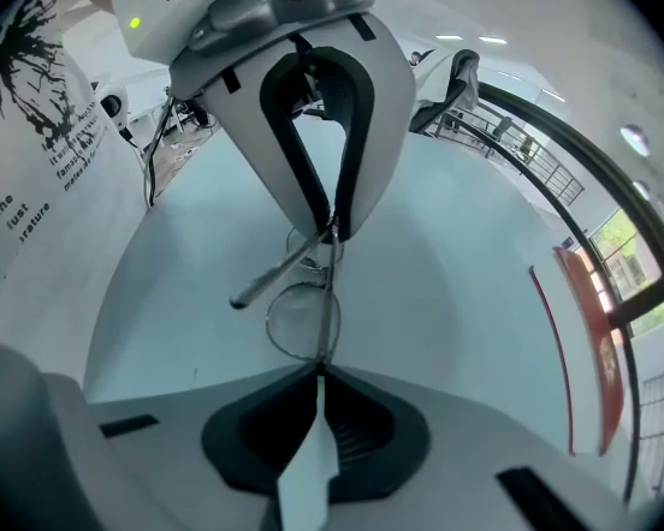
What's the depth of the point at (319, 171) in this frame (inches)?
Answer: 9.7
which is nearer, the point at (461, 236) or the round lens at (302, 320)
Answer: round lens at (302, 320)
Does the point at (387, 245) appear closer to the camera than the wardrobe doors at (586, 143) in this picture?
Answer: wardrobe doors not found
